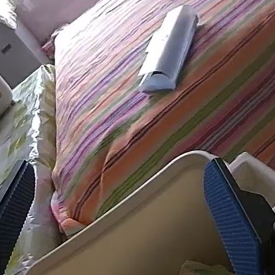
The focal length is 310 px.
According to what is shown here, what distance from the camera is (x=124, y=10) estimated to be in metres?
0.874

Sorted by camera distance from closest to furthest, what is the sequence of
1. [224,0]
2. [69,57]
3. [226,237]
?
[226,237] → [224,0] → [69,57]

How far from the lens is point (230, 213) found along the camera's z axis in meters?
0.095

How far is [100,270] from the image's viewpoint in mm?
274

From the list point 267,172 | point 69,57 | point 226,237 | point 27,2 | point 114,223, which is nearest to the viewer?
point 226,237

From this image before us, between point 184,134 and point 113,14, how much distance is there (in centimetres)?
73.6

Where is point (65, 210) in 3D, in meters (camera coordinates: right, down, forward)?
(-0.091, 0.095, 0.389)

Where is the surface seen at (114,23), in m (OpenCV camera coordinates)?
(-0.062, -0.312, 0.821)

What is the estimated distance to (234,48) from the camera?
0.346 meters

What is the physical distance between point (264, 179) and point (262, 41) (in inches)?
8.21

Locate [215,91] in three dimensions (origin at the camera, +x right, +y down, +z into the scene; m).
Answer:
(0.088, -0.049, 0.339)

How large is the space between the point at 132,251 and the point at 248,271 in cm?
20.9

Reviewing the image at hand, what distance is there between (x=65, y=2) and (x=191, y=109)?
8.417 ft

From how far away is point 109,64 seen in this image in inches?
22.01

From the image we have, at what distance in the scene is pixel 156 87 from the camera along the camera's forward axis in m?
0.372

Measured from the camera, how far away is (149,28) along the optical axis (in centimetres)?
58.0

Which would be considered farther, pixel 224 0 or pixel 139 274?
pixel 224 0

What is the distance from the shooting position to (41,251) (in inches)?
12.81

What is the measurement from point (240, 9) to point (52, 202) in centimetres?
37.9

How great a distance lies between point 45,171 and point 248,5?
402 mm

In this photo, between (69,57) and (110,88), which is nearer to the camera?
(110,88)

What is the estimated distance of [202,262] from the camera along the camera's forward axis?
279mm

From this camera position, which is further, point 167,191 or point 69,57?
point 69,57
